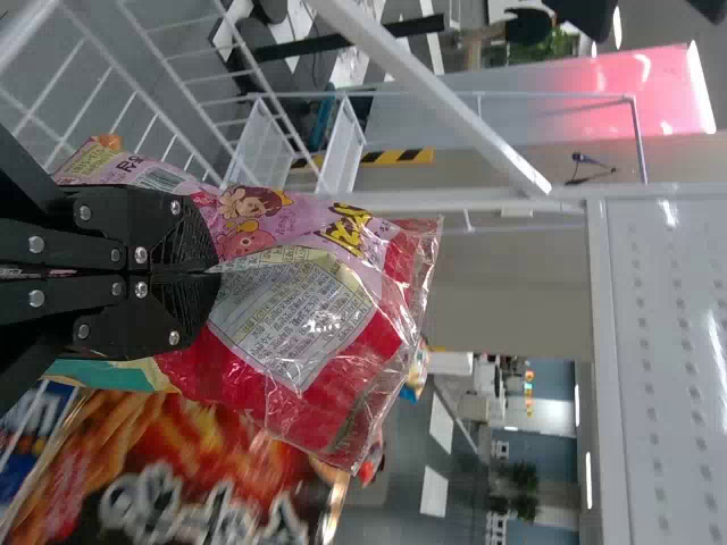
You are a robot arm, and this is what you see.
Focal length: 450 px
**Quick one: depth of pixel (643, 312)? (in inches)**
12.6 inches

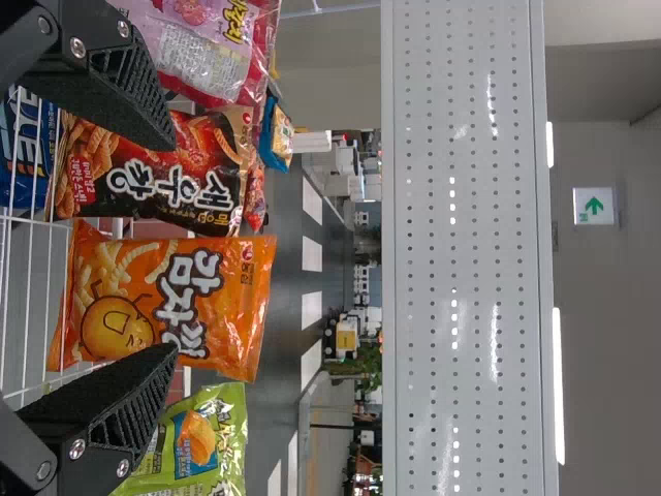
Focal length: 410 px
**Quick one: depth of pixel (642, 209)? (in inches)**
87.2 inches

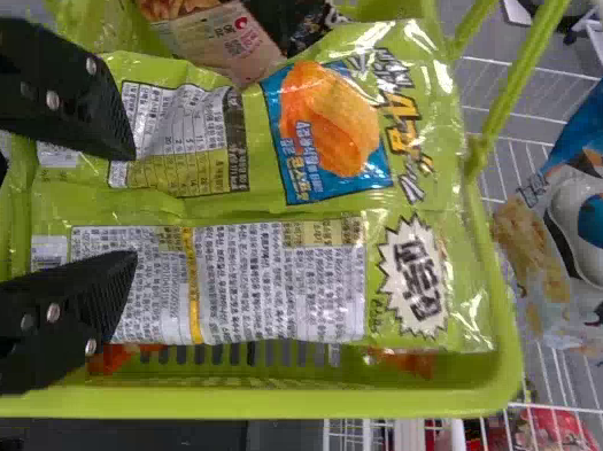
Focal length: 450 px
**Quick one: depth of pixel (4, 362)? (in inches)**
4.4 inches

